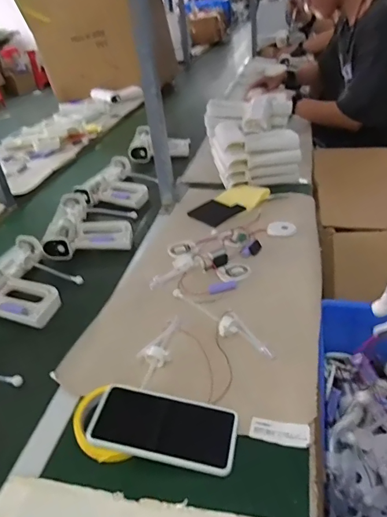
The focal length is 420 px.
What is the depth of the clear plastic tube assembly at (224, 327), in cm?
64.9
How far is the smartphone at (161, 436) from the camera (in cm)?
49.8
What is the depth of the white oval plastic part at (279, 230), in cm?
86.6
